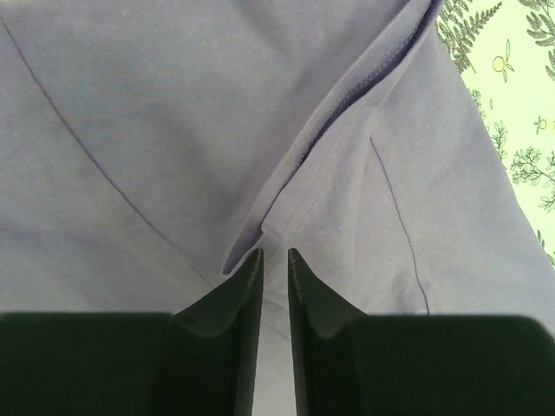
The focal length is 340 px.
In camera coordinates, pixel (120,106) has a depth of 13.5 centimetres.
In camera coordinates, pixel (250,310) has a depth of 8.6 centimetres.
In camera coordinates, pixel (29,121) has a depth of 12.9 centimetres.
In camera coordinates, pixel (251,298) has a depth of 9.2 centimetres.
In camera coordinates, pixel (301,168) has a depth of 16.3 centimetres.
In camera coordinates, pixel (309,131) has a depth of 15.8 centimetres.
